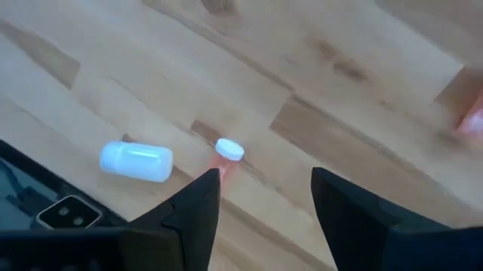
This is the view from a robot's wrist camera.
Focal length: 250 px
If the white bottle near (x=136, y=162) were shoved sideways into the pinkish bottle near (x=226, y=156), which side of the white bottle near (x=136, y=162) would take the hit, right or left, as the camera sees it?
right
Setting something down next to the white bottle near (x=136, y=162) but not between the white bottle near (x=136, y=162) and the pinkish bottle near (x=226, y=156), which side of the white bottle near (x=136, y=162) should it go, right or left?
left
